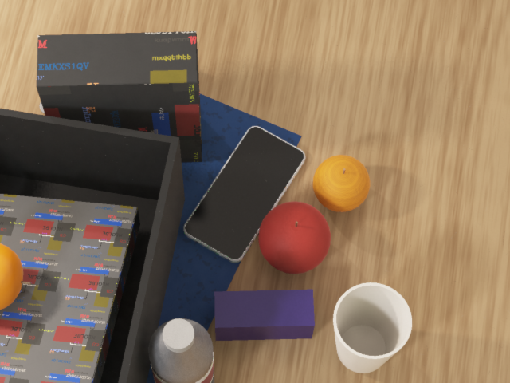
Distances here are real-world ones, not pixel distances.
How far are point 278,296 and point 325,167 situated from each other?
160 millimetres

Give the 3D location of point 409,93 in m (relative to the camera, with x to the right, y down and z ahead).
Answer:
(0.187, -0.118, 1.476)

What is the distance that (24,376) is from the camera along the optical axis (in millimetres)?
1188

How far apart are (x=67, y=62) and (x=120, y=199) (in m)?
0.215

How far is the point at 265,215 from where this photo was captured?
4.601 feet

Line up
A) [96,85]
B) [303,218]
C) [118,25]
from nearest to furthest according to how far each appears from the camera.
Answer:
[96,85], [303,218], [118,25]

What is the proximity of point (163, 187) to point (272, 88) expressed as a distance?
28.9cm

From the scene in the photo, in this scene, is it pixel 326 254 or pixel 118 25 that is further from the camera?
pixel 118 25

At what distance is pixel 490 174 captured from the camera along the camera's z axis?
1437 mm

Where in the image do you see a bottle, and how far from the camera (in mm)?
[182, 353], 1176 mm

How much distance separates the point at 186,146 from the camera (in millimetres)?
1393

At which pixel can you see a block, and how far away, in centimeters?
(264,314), 131.2 centimeters

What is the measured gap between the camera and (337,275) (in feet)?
4.546

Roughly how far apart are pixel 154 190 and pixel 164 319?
14.6cm

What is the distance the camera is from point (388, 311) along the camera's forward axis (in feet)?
4.281

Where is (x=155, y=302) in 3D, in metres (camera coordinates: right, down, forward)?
(-0.105, 0.117, 1.294)

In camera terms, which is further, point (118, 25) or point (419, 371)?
point (118, 25)

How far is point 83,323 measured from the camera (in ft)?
4.025

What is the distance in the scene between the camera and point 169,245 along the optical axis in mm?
1334
